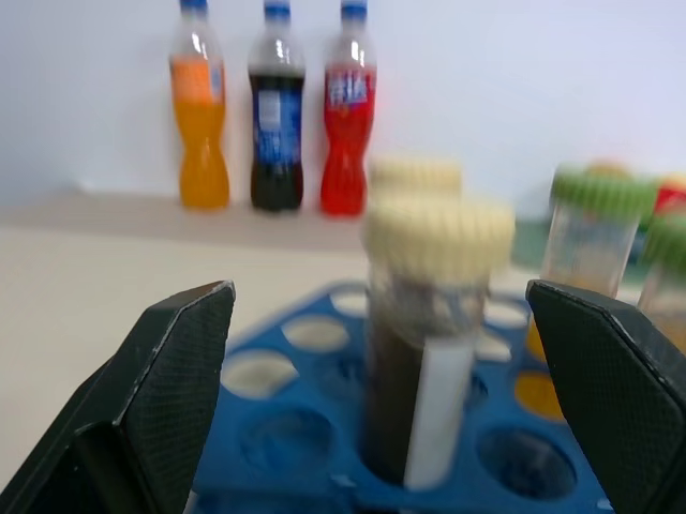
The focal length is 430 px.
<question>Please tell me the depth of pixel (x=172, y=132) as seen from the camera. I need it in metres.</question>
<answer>The depth is 0.581m.</answer>
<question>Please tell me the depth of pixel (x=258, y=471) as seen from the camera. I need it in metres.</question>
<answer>The depth is 0.122m.</answer>
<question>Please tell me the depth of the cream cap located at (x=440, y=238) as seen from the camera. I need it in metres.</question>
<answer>The depth is 0.098m.</answer>
